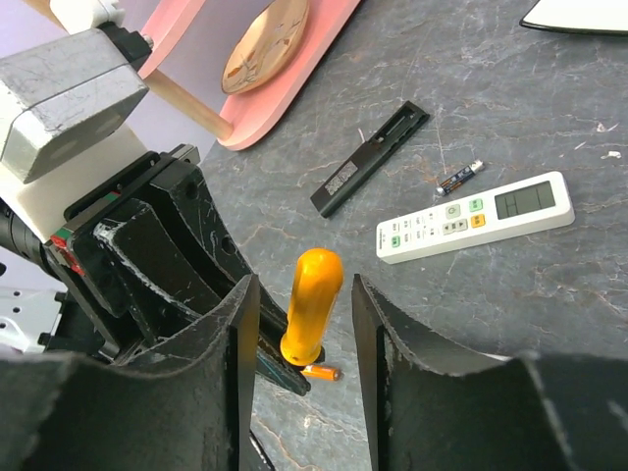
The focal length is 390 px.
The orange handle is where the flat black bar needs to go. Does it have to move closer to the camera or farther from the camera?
closer

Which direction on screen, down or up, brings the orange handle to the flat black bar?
up

